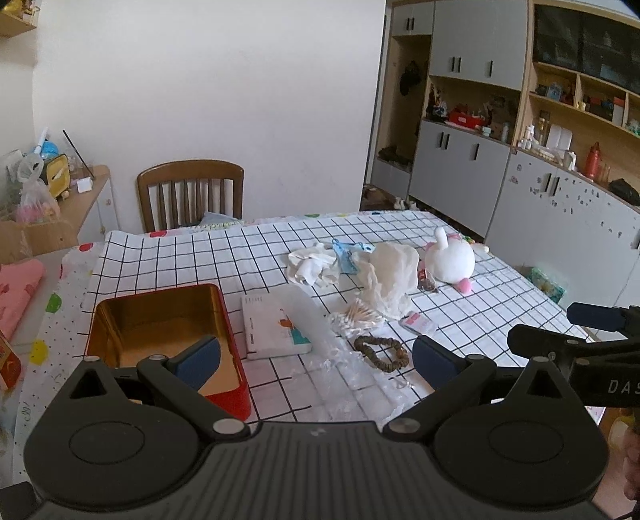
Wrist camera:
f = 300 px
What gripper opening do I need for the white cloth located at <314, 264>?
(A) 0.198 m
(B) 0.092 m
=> (B) 0.092 m
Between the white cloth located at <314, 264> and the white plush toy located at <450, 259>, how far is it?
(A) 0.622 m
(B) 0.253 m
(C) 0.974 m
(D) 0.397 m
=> (B) 0.253 m
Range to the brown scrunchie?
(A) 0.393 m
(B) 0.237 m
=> (A) 0.393 m
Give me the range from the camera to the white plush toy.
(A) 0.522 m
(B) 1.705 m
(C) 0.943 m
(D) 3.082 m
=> (A) 0.522 m
